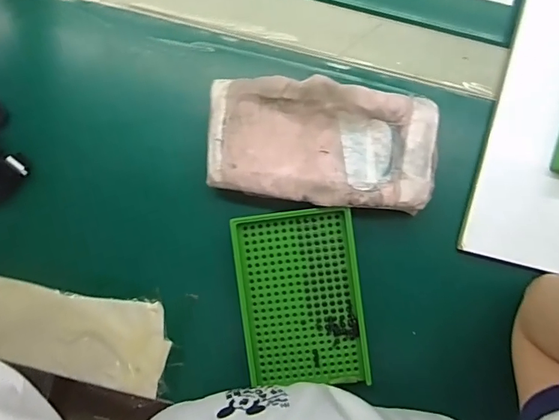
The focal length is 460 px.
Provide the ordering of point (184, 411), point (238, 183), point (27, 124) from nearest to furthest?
1. point (184, 411)
2. point (238, 183)
3. point (27, 124)

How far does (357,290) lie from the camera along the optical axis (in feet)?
1.134

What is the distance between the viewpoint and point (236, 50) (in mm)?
364

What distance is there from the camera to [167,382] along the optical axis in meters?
0.376

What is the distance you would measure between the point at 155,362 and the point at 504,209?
0.301m

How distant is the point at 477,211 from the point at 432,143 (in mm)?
68

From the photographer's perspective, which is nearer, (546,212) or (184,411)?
(184,411)

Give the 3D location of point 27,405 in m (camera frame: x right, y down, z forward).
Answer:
(-0.130, 0.101, 0.239)

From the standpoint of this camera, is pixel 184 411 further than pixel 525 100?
No

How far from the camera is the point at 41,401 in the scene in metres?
0.246

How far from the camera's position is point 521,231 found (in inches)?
14.10

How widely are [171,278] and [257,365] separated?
0.318 feet

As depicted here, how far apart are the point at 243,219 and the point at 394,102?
0.455 ft

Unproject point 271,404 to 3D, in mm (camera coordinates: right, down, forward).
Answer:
(-5, 120, 286)

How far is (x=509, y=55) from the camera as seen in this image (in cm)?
35.6

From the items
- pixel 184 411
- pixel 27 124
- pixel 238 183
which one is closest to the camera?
pixel 184 411

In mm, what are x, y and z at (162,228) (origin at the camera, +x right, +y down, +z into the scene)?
(-95, 15, 375)

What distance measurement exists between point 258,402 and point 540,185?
0.859ft

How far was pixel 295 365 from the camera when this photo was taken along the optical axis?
1.177ft

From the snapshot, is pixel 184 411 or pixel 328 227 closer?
pixel 184 411

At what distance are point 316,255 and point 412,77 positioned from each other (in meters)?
0.159

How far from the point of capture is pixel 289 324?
0.359 meters

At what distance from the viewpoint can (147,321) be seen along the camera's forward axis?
0.372 metres
